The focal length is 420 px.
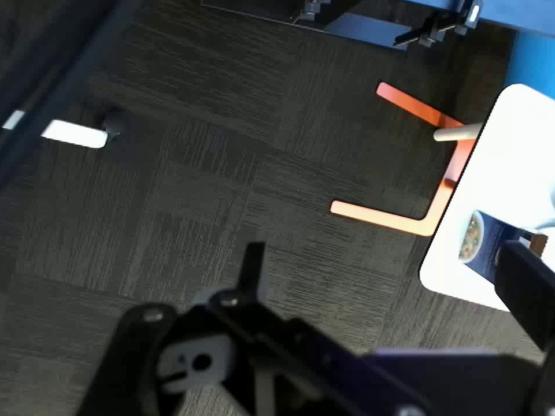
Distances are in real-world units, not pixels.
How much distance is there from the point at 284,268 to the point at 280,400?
1.343 metres

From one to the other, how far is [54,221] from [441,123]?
1.247m

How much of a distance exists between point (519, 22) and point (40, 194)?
4.137 ft

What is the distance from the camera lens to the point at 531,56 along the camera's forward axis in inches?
37.26

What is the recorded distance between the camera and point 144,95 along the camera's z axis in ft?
4.104

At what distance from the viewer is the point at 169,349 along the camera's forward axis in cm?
9.6

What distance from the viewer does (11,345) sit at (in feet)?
4.499

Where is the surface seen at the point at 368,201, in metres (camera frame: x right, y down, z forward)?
(0.306, -0.023, 1.412)

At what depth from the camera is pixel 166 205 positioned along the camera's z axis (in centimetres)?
133.5

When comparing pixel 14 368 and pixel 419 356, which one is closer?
pixel 419 356

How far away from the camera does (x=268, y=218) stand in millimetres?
1384

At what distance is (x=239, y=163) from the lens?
4.369 ft

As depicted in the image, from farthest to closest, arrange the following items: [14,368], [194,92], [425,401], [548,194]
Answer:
1. [14,368]
2. [194,92]
3. [548,194]
4. [425,401]

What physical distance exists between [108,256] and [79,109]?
44.5cm

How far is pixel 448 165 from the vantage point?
1.419m

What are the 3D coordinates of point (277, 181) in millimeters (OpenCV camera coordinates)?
(0, -86, 1360)

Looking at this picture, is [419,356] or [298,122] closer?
[419,356]

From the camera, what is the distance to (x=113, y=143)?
50.02 inches

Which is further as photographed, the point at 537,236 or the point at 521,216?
the point at 521,216

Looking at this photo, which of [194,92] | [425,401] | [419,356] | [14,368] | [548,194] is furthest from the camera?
[14,368]

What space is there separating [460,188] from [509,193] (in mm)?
105

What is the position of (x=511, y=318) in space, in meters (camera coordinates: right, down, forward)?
(0.901, 0.424, 1.586)

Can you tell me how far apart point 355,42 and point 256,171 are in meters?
0.499
